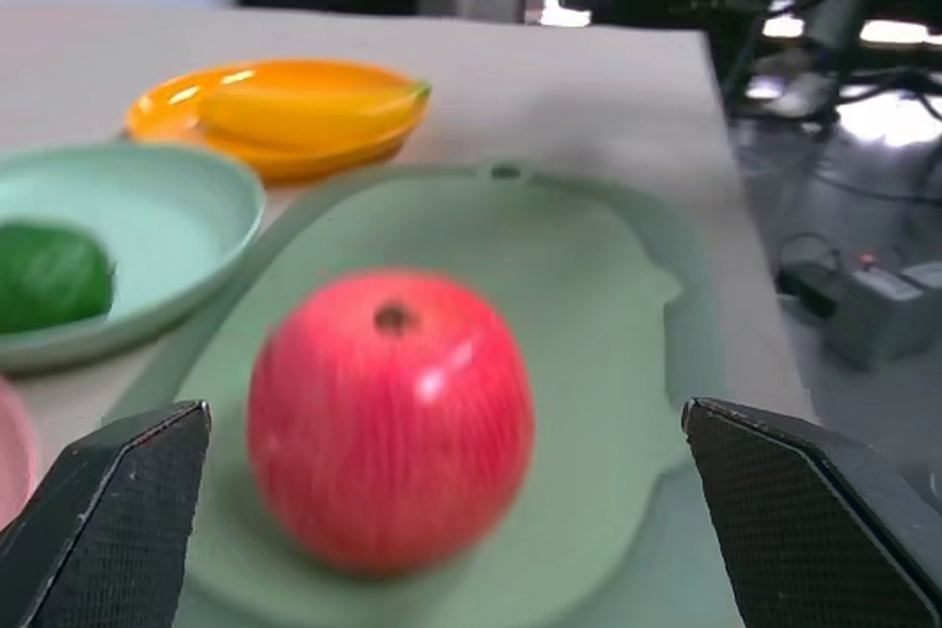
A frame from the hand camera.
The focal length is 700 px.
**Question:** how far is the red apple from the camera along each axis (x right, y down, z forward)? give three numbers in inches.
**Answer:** (0.0, 0.5, 6.2)

